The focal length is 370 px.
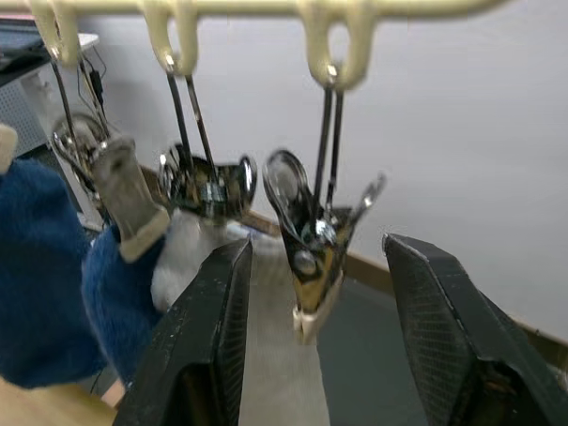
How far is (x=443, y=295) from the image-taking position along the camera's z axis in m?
0.069

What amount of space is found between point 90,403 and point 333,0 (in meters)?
0.314

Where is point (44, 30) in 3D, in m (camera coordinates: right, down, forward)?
(-0.072, -0.055, 0.109)

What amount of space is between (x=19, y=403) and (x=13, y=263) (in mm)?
146

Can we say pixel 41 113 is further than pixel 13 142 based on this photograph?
Yes

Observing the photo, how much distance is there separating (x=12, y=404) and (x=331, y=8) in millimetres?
344

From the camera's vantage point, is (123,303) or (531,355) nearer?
(531,355)

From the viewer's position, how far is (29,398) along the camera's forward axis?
278 mm

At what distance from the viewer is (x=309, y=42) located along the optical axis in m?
0.090

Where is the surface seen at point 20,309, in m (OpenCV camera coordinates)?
(-0.154, 0.056, 0.214)

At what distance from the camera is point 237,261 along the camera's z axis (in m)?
0.087

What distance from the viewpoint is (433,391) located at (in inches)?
2.82

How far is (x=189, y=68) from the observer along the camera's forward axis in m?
0.113

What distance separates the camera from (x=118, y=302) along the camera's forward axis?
0.135 metres

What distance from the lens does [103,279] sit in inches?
5.20

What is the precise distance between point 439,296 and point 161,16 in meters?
0.098

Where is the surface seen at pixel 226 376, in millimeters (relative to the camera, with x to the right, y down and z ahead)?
(-10, 29, 65)

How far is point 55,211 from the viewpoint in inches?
8.35

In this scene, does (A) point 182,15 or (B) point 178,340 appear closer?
(B) point 178,340

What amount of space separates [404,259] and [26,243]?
0.201 m

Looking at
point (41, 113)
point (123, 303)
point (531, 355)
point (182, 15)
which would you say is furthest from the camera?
point (41, 113)

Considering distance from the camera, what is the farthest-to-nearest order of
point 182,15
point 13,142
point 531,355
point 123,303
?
1. point 13,142
2. point 123,303
3. point 182,15
4. point 531,355

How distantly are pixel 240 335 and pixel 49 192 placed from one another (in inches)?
7.16
